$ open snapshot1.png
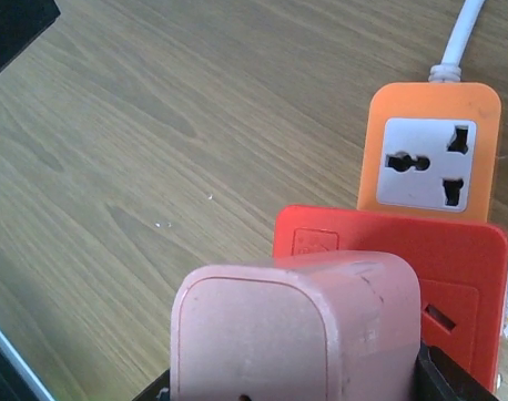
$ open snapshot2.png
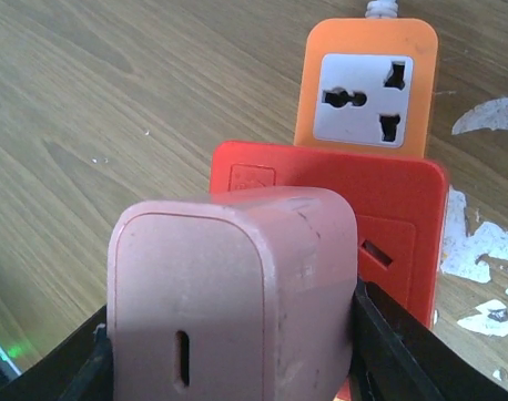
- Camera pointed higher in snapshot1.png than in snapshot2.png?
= yes
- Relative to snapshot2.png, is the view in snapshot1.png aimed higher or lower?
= higher
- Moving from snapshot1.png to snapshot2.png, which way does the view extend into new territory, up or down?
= down
